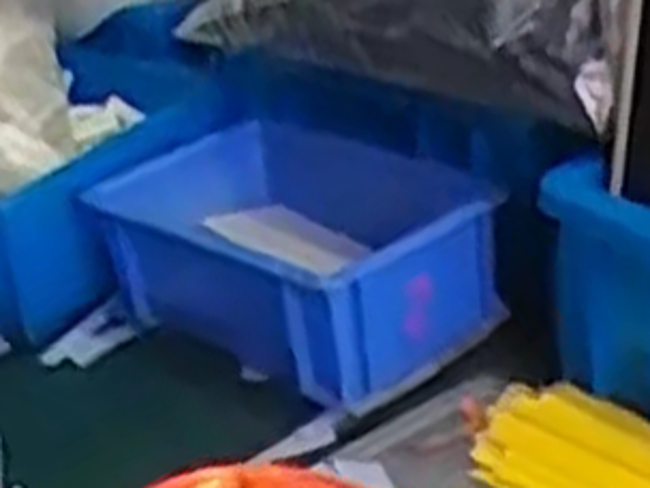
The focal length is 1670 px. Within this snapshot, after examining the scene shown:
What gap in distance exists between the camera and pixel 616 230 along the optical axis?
0.54 m

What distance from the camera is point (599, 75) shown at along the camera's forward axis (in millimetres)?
570

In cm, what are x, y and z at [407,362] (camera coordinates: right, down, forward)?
(3.0, 4.4, 61.5)

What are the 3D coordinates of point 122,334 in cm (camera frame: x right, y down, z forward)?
(-8.1, 3.7, 67.9)

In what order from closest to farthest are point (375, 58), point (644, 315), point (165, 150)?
point (644, 315) → point (375, 58) → point (165, 150)

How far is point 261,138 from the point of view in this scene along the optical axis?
70.8 cm

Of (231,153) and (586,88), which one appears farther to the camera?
(231,153)

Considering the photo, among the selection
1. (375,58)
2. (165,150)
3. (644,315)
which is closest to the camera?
(644,315)

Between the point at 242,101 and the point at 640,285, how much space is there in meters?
0.22

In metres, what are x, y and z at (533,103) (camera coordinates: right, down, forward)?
(0.073, -0.049, 0.585)

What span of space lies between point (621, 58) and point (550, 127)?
3.9 centimetres

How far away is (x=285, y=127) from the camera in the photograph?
2.257ft

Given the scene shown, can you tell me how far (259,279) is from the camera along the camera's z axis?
1.916 ft

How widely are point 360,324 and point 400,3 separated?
12.0cm

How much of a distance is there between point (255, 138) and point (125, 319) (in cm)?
9.6

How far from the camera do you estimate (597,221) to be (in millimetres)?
543

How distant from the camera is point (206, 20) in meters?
0.70

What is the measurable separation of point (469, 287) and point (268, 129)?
0.13 metres

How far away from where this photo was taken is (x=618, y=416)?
57.4 cm

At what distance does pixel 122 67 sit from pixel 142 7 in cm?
3.0

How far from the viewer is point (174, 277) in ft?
2.12

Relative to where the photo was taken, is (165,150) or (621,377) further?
(165,150)

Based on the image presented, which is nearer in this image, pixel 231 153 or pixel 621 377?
pixel 621 377
